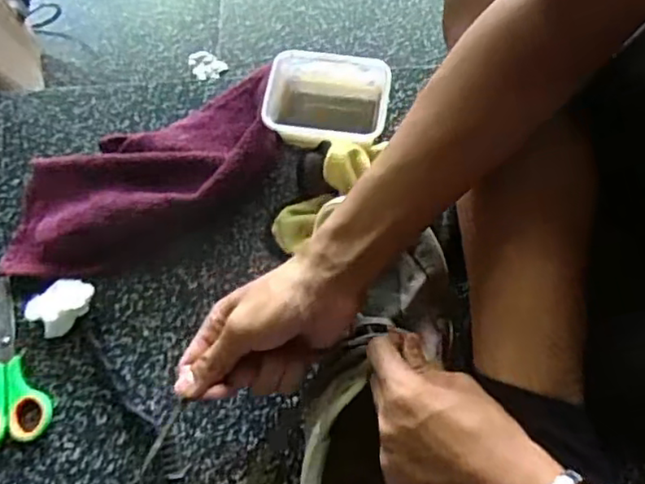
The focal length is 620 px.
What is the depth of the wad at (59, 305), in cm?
51.2
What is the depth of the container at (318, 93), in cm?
57.2
